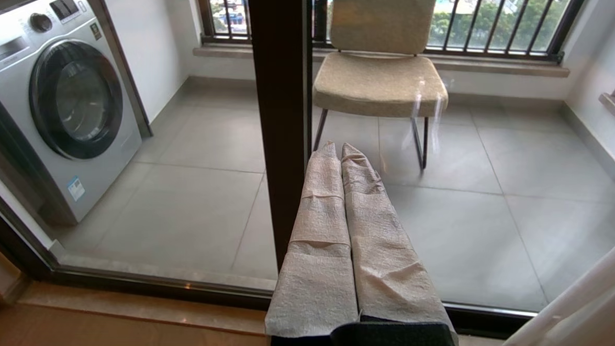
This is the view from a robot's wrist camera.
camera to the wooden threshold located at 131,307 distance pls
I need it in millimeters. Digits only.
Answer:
1239
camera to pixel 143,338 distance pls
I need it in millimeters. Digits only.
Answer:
1164
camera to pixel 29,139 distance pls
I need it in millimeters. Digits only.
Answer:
1196
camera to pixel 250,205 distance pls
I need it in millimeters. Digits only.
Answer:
1593
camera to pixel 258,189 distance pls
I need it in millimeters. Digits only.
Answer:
1662
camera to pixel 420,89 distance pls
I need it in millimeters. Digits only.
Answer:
1514
